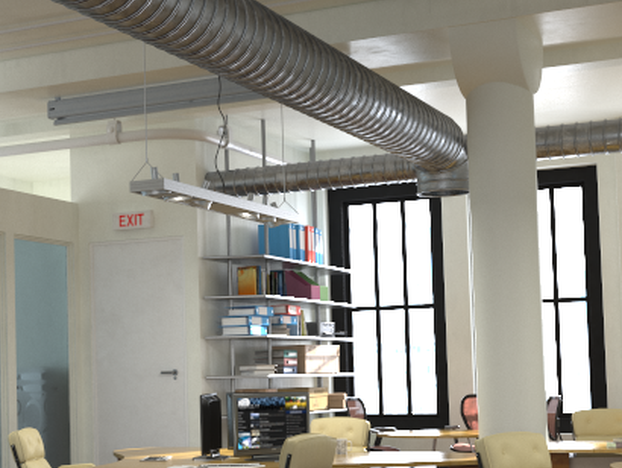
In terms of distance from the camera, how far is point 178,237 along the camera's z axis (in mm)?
15238

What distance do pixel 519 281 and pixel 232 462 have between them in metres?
2.67

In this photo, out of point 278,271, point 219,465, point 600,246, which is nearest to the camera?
point 219,465

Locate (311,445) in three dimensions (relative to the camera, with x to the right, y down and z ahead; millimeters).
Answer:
(-5, 1498, 9618)

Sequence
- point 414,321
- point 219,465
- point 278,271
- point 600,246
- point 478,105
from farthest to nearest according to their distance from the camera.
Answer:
1. point 414,321
2. point 600,246
3. point 278,271
4. point 478,105
5. point 219,465

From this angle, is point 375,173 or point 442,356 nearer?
point 375,173

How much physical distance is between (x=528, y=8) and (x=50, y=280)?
669 centimetres

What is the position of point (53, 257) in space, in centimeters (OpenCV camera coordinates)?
(-294, 26, 1524)

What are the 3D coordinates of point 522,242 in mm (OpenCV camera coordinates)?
(1611, 74, 11008)

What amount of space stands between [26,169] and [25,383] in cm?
524

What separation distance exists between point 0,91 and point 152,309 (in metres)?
3.79

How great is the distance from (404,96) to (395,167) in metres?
3.38

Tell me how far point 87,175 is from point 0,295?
220cm

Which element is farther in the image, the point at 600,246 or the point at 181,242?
the point at 600,246

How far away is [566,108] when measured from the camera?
16.4 meters

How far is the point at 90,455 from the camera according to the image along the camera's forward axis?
15.4m

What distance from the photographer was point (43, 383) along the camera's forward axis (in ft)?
48.6

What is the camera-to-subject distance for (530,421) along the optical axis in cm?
1087

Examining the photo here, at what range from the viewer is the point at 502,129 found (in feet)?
36.3

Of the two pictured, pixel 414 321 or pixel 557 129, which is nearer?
pixel 557 129

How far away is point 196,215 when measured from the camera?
1517 cm

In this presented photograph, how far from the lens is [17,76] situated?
12.4 meters

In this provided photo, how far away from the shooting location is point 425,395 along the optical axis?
78.5 ft
